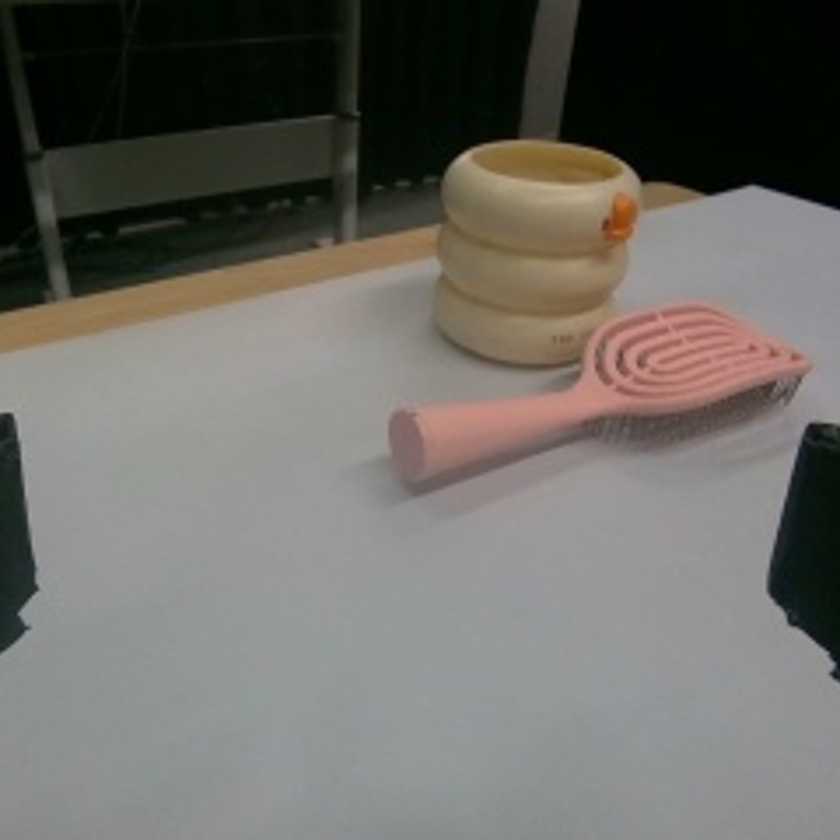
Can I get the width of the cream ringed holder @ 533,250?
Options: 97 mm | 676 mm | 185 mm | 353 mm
97 mm
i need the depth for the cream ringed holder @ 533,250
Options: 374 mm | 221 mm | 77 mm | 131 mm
374 mm
